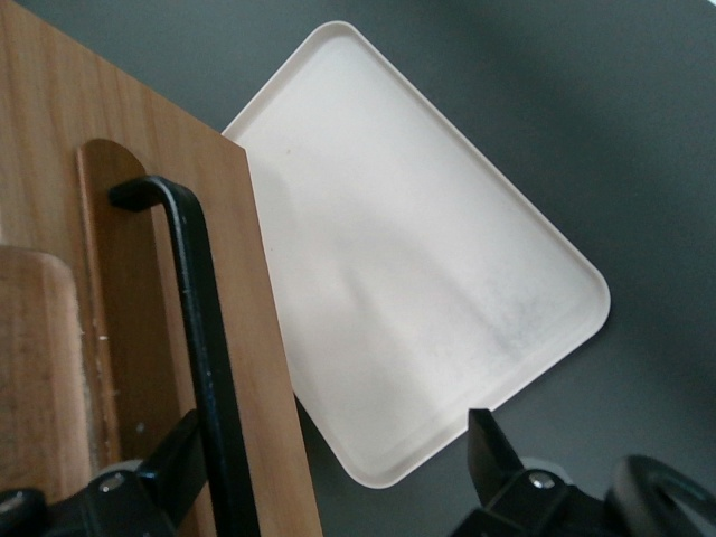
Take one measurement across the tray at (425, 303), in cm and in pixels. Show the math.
Physical span: about 38.7 cm
Edge pixels: (228, 126), (503, 402)
Apparent span = sqrt((503 - 228)^2 + (402 - 126)^2) = 390 px
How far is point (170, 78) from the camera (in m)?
0.509
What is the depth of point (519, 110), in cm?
36.5
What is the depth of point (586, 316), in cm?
33.4
